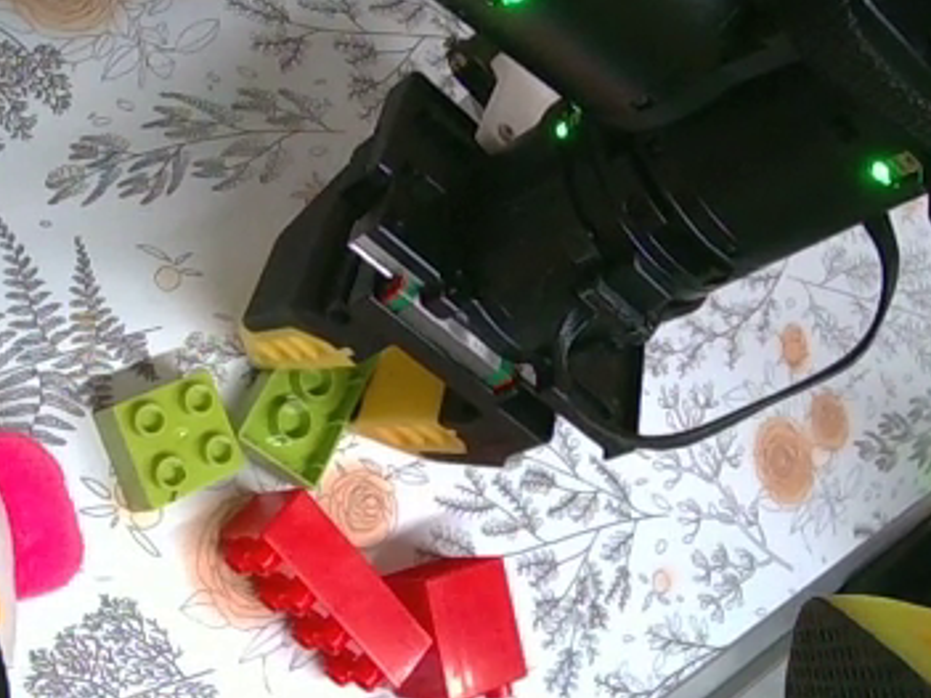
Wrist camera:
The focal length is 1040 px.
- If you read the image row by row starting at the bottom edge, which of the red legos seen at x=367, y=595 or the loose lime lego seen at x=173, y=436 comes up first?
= the red legos
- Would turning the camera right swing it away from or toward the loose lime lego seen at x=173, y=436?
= away from
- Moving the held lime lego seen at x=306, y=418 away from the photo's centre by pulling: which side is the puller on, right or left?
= left
